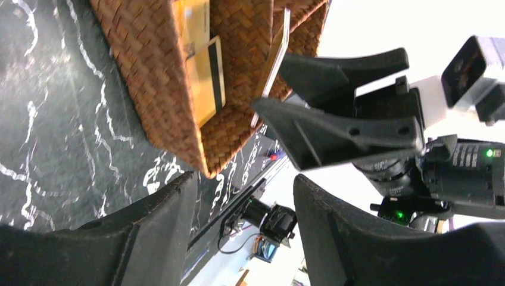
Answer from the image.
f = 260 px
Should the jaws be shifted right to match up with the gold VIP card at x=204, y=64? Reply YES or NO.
NO
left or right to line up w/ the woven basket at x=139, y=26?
left
